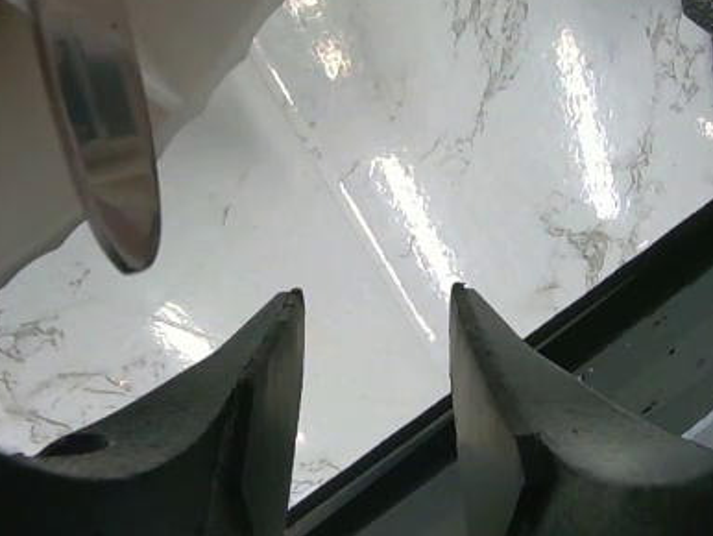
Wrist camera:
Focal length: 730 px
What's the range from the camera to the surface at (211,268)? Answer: About 0.194 metres.
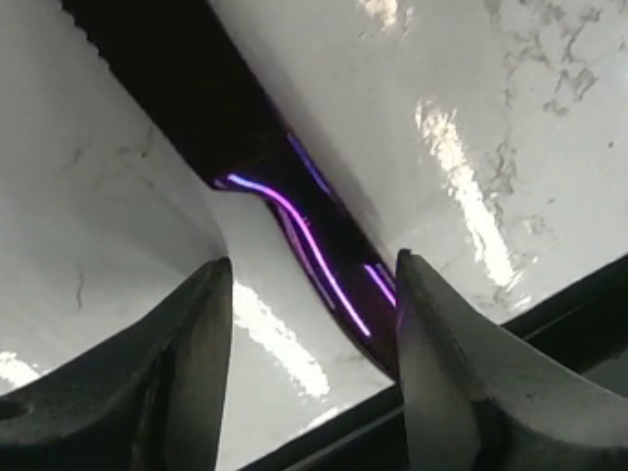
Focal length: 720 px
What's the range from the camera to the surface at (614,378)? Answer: About 0.221 metres.
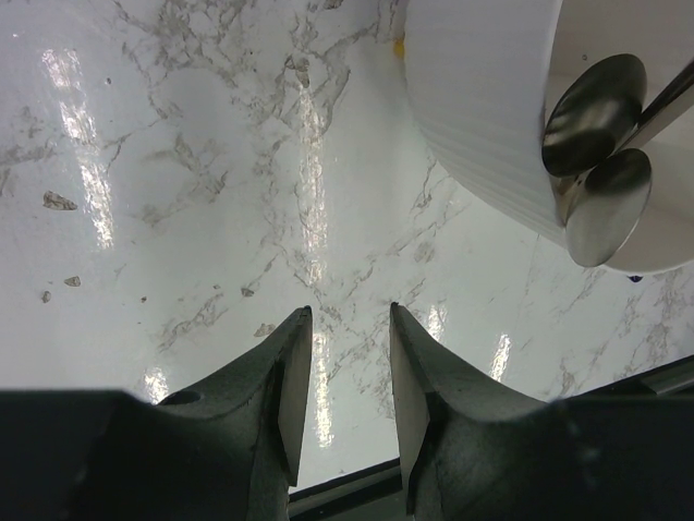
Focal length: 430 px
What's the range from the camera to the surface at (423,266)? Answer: About 0.235 metres.
